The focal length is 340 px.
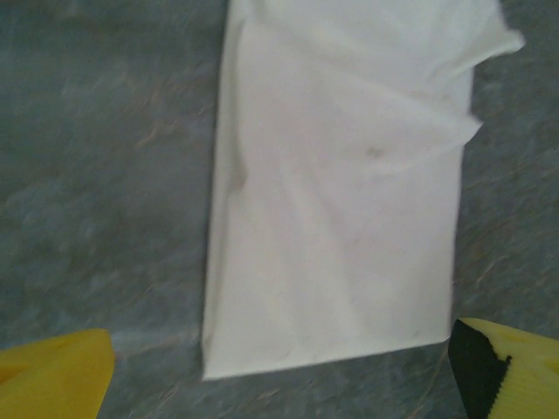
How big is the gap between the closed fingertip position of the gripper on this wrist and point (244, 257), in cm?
12.7

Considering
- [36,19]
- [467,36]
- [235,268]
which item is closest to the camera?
[36,19]

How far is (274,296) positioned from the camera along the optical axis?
0.752ft

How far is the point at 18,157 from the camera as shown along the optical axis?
0.538ft

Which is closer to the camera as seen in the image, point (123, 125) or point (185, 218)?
point (123, 125)

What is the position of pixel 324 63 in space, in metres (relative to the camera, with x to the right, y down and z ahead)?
(0.034, -0.101, 0.236)

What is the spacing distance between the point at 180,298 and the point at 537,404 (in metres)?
0.179

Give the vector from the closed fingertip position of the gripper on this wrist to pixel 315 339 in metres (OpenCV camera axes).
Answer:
(0.027, 0.056, 0.148)

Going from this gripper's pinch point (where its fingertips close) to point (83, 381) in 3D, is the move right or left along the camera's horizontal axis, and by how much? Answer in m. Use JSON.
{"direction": "left", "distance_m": 0.047}

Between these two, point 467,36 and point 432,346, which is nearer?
point 467,36

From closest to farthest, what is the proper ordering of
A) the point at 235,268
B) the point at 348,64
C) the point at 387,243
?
1. the point at 235,268
2. the point at 348,64
3. the point at 387,243

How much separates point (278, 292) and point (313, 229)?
4.9 cm

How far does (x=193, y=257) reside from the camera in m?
0.208

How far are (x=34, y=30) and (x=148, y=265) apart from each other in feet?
0.425

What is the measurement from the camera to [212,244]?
0.687 ft

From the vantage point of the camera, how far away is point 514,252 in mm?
370

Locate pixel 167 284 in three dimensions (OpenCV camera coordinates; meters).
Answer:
(-0.064, 0.044, 0.203)

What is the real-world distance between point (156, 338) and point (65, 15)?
17.8 centimetres

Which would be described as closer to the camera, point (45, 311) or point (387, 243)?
point (45, 311)

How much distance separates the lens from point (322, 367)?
264 mm

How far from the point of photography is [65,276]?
0.583 feet

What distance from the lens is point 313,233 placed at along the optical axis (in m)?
0.239

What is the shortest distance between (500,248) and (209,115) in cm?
33.0

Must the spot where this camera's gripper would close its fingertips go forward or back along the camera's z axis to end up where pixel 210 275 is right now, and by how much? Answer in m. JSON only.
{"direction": "forward", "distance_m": 0.117}

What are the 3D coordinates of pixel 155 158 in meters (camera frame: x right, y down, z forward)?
(-0.067, -0.029, 0.193)

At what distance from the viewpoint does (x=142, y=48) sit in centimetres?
18.4

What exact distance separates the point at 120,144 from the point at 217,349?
133 millimetres
